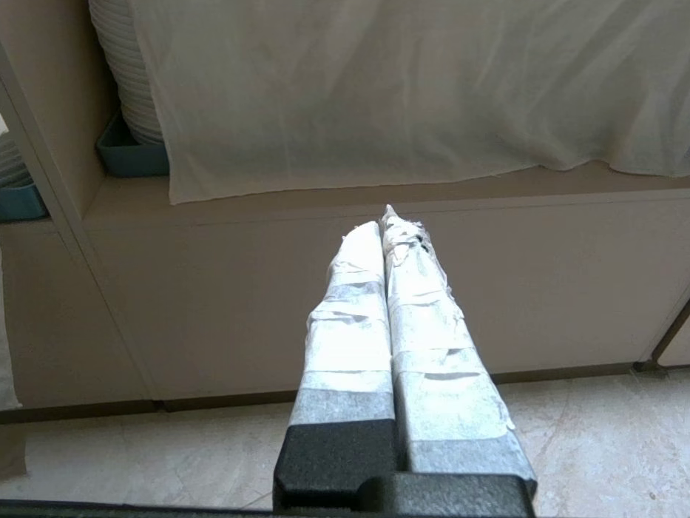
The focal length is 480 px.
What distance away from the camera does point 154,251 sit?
0.561 metres

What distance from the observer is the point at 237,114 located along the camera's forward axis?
544mm

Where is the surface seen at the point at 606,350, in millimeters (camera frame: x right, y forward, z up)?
(429, 777, -151)

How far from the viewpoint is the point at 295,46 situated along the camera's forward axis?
0.513 m

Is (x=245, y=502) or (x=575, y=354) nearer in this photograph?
(x=245, y=502)

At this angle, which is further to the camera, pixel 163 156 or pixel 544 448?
pixel 544 448

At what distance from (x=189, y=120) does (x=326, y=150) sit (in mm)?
162

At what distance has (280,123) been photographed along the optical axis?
0.559 meters

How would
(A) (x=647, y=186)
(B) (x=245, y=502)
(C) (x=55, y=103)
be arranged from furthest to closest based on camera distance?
(B) (x=245, y=502)
(A) (x=647, y=186)
(C) (x=55, y=103)

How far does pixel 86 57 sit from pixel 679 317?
91.4cm

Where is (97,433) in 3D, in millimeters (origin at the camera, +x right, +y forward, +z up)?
(-406, 767, -286)

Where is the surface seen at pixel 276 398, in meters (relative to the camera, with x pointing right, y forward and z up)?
(-0.116, 0.794, -0.235)

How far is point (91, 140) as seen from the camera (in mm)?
565

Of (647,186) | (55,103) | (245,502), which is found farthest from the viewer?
(245,502)

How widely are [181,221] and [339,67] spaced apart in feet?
0.819

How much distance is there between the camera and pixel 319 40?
20.16 inches

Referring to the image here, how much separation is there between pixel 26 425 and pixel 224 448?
1.126 ft

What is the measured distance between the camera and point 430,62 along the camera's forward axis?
534 millimetres

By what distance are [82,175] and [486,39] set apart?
1.589 feet

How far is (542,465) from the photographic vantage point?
73.0 centimetres

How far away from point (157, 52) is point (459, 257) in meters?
0.426

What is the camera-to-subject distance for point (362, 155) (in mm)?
578
